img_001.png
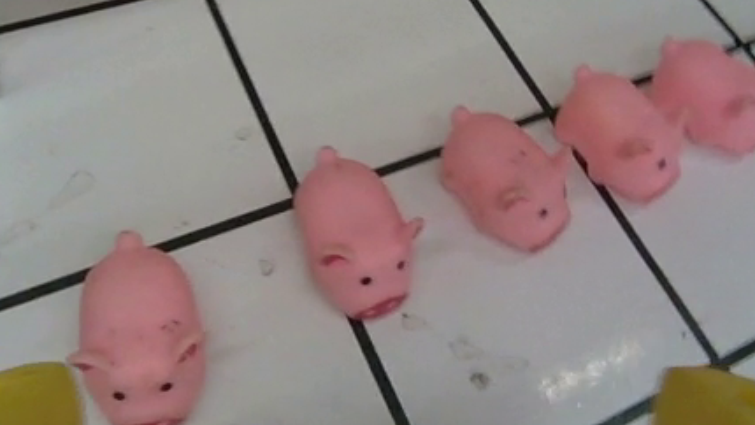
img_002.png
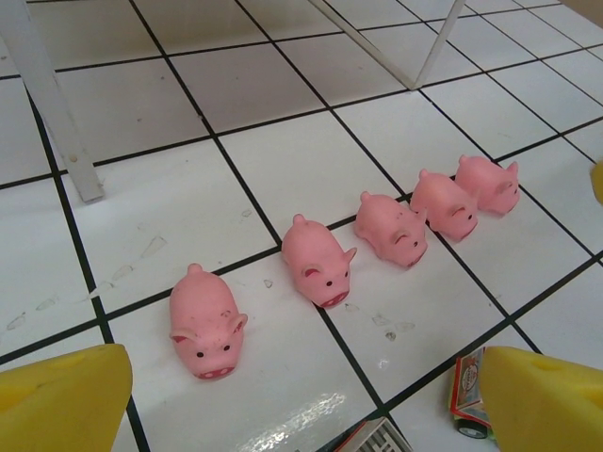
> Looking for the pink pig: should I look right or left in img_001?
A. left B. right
A
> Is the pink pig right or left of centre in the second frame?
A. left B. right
A
